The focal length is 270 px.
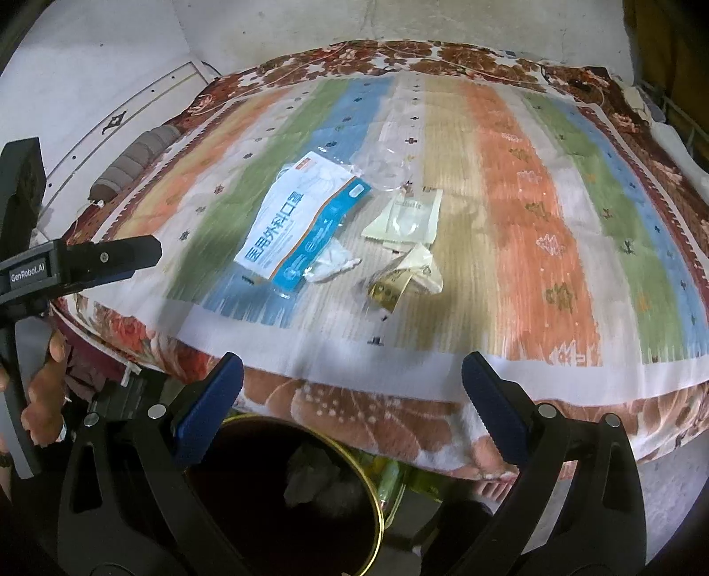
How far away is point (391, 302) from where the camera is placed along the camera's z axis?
0.23 metres

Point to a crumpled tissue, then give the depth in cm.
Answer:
(330, 263), 27.2 cm

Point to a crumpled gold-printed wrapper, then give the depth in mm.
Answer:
[401, 276], 222 mm

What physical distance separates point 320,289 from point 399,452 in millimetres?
174

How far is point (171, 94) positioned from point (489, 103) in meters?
1.34

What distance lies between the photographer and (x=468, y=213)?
0.30 metres

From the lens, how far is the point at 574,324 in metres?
0.20

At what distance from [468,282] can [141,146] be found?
41.82 inches

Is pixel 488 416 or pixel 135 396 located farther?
pixel 135 396

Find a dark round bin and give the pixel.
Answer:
[372, 502]

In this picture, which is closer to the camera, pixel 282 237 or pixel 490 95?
pixel 282 237

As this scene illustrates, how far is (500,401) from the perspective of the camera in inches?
2.89

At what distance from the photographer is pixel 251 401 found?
23.7 centimetres

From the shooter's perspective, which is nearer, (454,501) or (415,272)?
(415,272)

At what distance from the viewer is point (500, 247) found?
0.26 m

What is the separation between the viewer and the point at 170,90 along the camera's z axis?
0.85 metres

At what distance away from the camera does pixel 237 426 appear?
0.28 m

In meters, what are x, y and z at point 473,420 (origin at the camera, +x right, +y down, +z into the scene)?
(0.097, 0.112, 0.182)

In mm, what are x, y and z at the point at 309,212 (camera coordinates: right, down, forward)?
(-46, -73, 286)

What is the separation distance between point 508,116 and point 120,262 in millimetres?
682
